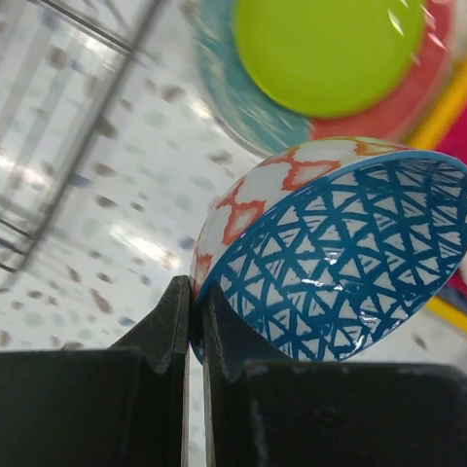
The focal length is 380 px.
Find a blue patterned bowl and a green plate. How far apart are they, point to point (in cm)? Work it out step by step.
Blue patterned bowl: pixel (342, 252), depth ≈ 17.6 cm
Green plate: pixel (325, 57), depth ≈ 32.5 cm
Gap in the image plane ≈ 16.7 cm
Depth gap = 32.5 − 17.6 = 14.9 cm
Straight-line distance = √(gap in the image plane² + depth gap²) = √(16.7² + 14.9²) = 22.4 cm
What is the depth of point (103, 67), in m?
0.35
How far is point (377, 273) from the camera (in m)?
0.18
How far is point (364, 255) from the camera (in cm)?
17.5
